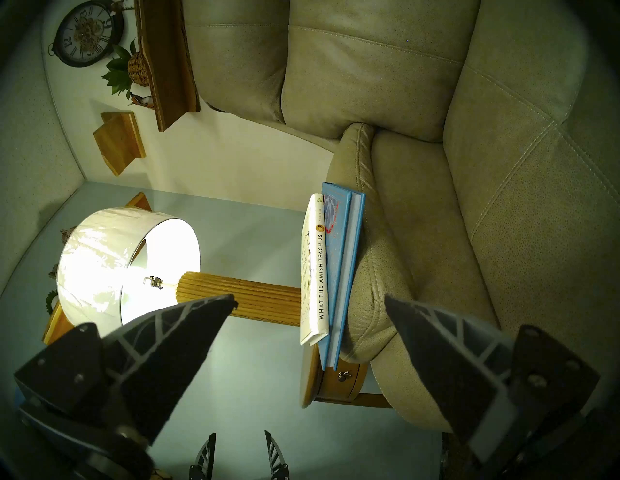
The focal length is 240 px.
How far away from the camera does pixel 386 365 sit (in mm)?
249

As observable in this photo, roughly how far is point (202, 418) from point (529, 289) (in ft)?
3.48

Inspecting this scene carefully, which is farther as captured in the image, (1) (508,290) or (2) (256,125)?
(2) (256,125)

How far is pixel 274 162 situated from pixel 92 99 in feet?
3.81

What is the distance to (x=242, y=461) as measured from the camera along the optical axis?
0.70 metres

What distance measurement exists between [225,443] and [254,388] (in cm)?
22.9

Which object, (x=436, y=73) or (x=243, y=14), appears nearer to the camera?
(x=436, y=73)

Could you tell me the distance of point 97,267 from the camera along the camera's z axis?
53.3 centimetres

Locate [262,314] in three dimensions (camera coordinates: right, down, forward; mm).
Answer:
(-133, 240, 703)

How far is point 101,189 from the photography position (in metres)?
1.54

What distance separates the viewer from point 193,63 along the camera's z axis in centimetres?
54.5

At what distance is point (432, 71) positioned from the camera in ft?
1.19

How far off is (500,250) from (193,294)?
2.446 ft

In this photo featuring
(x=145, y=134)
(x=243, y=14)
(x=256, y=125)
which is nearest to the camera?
(x=243, y=14)

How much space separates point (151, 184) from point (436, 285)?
184.3 cm

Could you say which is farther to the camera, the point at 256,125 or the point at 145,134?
the point at 145,134

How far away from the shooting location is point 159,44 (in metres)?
0.77

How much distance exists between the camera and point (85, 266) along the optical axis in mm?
529

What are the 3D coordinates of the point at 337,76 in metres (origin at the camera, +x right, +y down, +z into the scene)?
(0.059, -0.307, 0.429)

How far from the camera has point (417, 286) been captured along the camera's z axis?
0.743 ft

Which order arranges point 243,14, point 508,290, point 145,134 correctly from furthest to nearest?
point 145,134 > point 243,14 > point 508,290

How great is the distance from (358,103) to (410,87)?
10.0 cm

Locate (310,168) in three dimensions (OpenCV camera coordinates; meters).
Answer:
(0.023, -0.379, 1.307)
